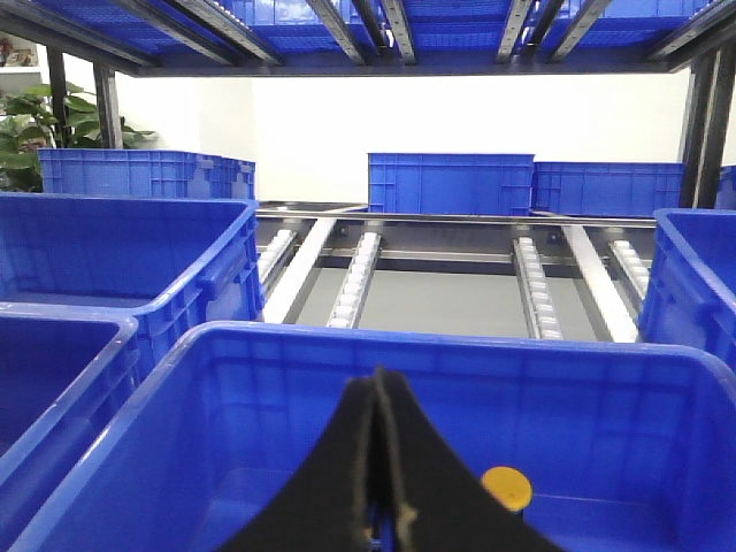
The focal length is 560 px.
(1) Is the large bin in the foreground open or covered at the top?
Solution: Open
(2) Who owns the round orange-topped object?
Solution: The photo cannot show this.
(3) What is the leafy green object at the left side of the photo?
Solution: A plant
(4) Which one is more in the foreground, the roller conveyor @ column 358, row 277 or the blue crate @ column 552, row 346?
Solution: blue crate
(5) The point at column 675, row 201 is less than 30 inches from camera, true? Return a boolean.
Solution: false
